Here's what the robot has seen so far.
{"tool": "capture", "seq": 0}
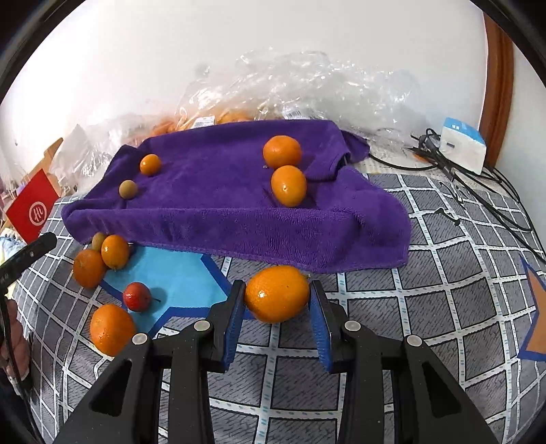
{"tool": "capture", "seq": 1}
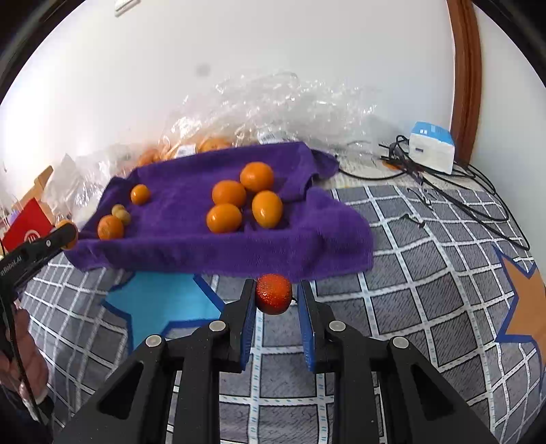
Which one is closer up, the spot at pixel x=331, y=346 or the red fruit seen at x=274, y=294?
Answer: spot at pixel x=331, y=346
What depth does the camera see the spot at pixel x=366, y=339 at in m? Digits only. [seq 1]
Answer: 0.071
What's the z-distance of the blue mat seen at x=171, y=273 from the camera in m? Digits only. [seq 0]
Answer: 0.154
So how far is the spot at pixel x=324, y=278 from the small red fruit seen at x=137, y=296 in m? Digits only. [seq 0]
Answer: 0.137
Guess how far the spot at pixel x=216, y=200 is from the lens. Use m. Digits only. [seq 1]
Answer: 0.229
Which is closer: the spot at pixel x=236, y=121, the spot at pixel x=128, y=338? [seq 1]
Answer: spot at pixel x=128, y=338
